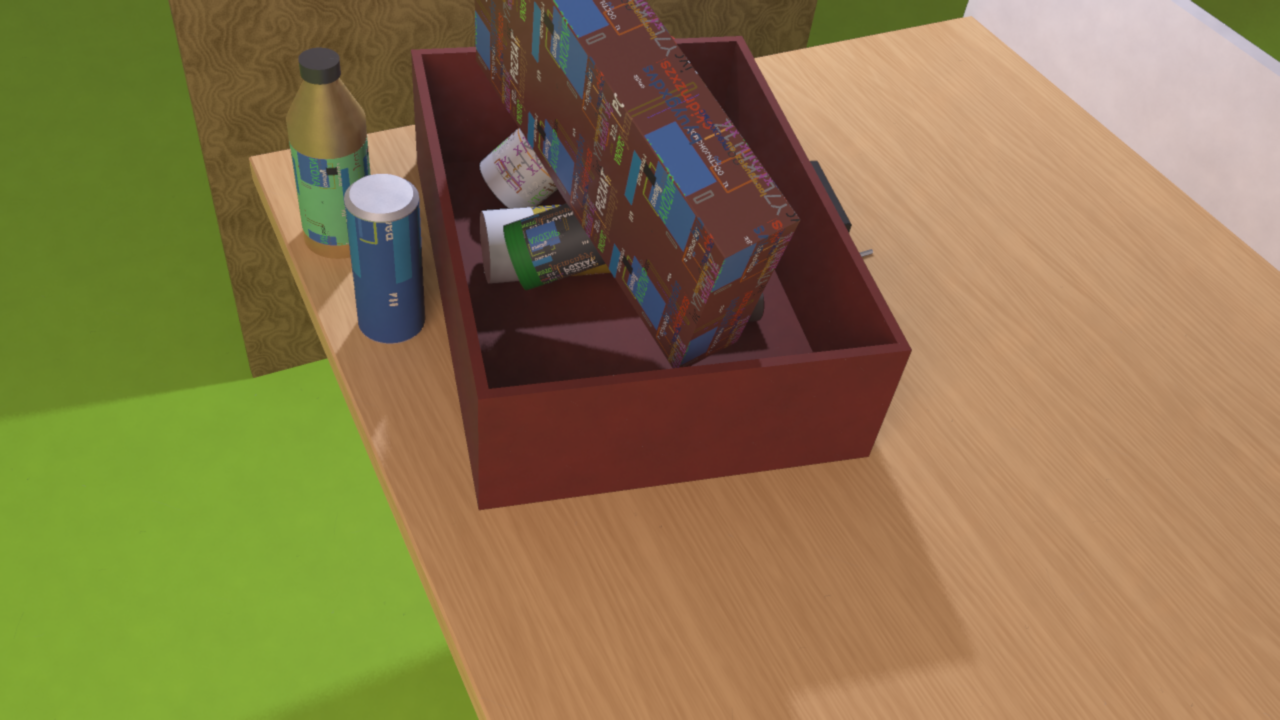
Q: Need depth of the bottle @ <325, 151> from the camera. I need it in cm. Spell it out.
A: Eighty-eight centimetres
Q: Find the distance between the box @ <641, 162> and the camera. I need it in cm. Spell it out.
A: Sixty-eight centimetres
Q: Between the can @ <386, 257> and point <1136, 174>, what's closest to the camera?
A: The can @ <386, 257>
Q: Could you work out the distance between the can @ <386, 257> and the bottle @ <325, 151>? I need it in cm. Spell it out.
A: Twelve centimetres
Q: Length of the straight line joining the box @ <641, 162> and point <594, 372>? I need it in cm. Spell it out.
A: Twenty-five centimetres
